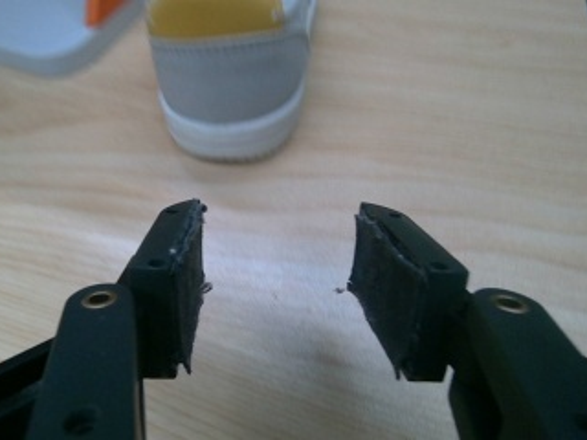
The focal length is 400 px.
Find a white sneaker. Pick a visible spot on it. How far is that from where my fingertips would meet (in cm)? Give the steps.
Where the fingertips would meet: pixel (278, 243), depth ~ 11.2 cm
White sneaker: pixel (230, 44), depth ~ 12.8 cm
Forward = object depth - fingertip depth = 12.8 - 11.2 = 1.6 cm
Right of the fingertips ~ -1.4 cm
Down from the fingertips ~ -6.3 cm
Straight-line distance = sqrt(forward**2 + right**2 + down**2) = sqrt(1.6**2 + (-1.4)**2 + (-6.3)**2) = 6.6 cm
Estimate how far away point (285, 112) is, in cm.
15.5
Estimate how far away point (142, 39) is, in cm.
22.1
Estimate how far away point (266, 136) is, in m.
0.157
